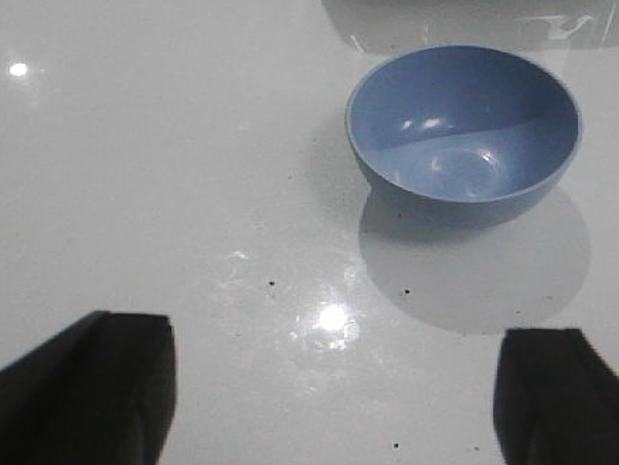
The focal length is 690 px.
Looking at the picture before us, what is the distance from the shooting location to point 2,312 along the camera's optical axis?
40.8cm

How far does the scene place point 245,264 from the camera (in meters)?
0.412

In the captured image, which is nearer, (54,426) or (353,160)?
(54,426)

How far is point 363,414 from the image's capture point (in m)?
0.347

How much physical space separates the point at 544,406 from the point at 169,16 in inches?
21.72

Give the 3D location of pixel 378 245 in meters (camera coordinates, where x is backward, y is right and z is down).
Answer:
(-0.412, 0.041, 0.008)

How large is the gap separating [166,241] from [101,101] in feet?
0.498

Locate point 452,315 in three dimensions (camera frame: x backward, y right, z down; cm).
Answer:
(-37.8, 7.8, 4.5)

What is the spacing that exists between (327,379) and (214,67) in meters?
0.278

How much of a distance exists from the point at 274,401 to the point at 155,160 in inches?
7.82

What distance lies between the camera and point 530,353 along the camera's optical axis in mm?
101

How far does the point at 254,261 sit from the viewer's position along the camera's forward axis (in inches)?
16.26

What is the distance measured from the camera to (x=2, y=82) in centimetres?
54.3

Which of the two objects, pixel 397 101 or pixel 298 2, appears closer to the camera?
pixel 397 101

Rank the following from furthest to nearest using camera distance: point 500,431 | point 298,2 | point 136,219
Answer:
point 298,2 → point 136,219 → point 500,431

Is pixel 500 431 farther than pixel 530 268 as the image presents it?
No

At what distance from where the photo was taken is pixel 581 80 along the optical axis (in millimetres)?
489

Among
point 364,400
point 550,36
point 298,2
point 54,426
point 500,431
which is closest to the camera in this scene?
point 54,426

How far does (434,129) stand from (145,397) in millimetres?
384

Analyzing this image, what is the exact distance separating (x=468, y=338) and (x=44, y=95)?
36.1 centimetres

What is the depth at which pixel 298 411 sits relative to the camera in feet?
1.154

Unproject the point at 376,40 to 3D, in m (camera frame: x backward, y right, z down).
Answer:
(-0.538, 0.052, -0.151)

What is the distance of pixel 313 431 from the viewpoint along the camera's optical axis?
0.345 m
